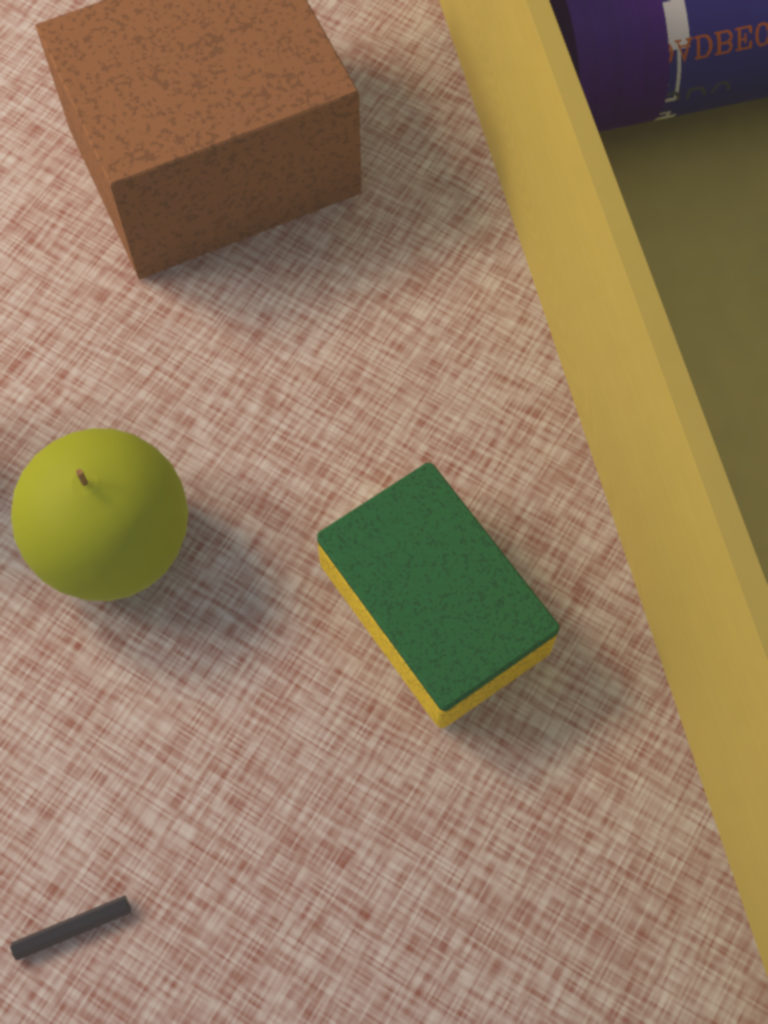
[request] Report the depth value at point (172, 391).
[reply] It's about 60.6 cm away.
[request] Estimate the camera's range to point (517, 88).
[reply] About 57.8 cm.
[request] Estimate the real-world distance between the box at (204, 118) and point (632, 43).
[reply] approx 18.3 cm
